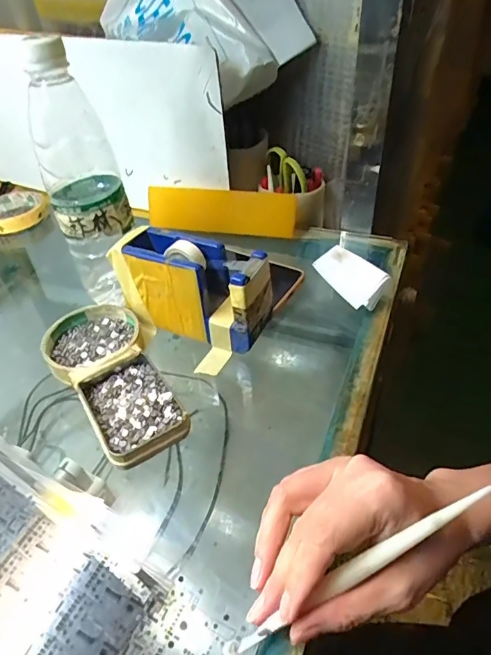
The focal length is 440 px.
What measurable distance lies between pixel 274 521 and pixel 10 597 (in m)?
0.15

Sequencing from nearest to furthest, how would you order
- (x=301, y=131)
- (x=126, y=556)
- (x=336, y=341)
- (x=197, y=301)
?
(x=126, y=556)
(x=197, y=301)
(x=301, y=131)
(x=336, y=341)

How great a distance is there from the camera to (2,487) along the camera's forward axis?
11.61 inches

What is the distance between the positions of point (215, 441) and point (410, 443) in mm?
1272

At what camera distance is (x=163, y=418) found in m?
0.33

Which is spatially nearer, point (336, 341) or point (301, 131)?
point (301, 131)

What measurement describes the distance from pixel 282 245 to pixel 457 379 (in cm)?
135.5

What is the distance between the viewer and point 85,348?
39.1 centimetres

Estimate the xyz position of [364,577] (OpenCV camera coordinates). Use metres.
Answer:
(0.059, 0.125, 0.221)

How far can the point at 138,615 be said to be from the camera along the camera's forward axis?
0.24 meters

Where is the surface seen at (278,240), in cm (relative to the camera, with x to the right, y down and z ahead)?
(4.0, -10.5, 53.5)

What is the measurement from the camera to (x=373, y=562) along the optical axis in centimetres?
22.2

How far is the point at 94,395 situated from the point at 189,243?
0.15 metres

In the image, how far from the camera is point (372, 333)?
1.311ft

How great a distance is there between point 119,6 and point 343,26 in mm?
272

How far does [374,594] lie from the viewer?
220mm

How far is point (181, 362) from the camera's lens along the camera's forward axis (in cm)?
57.1

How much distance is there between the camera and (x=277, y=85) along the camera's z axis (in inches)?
21.37

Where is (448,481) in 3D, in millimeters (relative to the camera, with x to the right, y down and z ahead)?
(127, 97, 278)

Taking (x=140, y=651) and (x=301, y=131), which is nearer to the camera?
(x=140, y=651)

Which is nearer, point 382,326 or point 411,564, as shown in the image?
point 411,564

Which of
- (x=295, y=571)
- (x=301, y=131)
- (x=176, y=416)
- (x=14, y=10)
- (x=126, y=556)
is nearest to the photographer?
(x=295, y=571)

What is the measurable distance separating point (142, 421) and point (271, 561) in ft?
0.45
